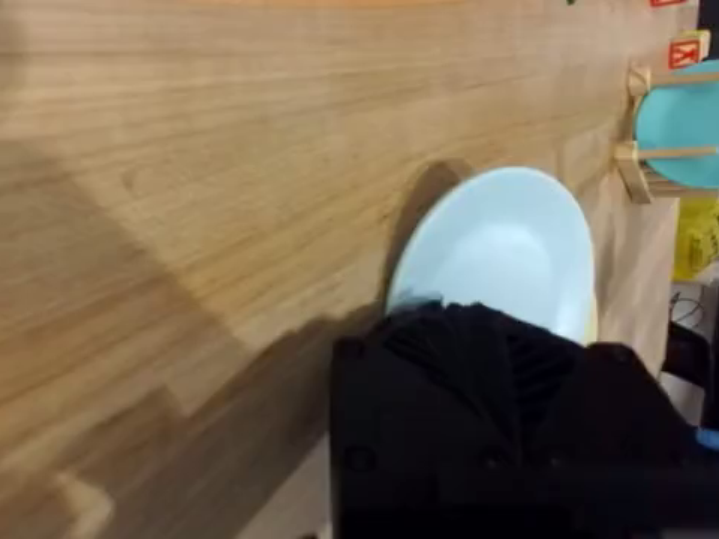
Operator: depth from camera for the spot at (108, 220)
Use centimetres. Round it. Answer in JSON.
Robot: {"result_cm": 11}
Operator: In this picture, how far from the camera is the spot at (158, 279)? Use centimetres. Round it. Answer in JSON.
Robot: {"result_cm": 12}
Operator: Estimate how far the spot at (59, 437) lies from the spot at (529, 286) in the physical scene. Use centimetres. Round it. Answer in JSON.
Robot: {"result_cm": 18}
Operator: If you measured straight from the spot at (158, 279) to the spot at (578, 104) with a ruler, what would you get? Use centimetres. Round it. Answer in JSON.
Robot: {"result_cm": 35}
